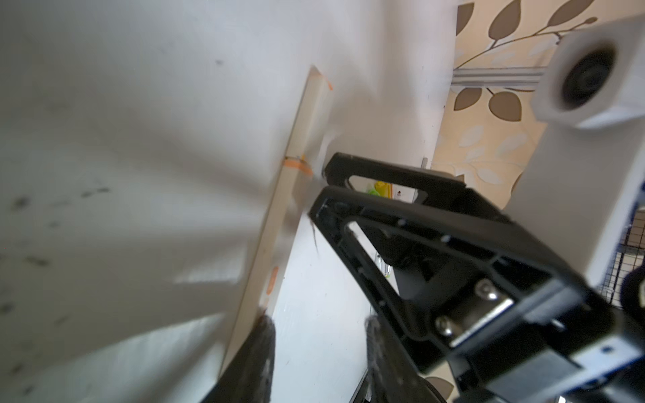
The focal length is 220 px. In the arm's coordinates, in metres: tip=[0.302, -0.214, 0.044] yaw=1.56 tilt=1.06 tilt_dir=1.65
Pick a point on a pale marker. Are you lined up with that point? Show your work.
Pale marker: pixel (279, 223)
Going straight down, the gripper lands at: (271, 306)
Gap right in the picture: about 0.012 m
Gap up in the picture: about 0.035 m
Picture right, in the arm's axes = (cos(yaw), sin(yaw)) = (cos(1.56), sin(1.56)) = (0.011, 1.000)
Picture up, in the arm's axes = (-sin(yaw), cos(yaw)) = (-1.000, 0.011)
Move = gap right * picture right + gap up * picture up = 0.012 * (0.011, 1.000) + 0.035 * (-1.000, 0.011) = (-0.035, 0.012) m
New position = tip + move = (0.302, -0.214) + (-0.035, 0.012) = (0.267, -0.202) m
Length of the move = sqrt((-0.035)^2 + 0.012^2) = 0.037 m
Lined up (within 0.02 m)? 0.037 >= 0.02, so no
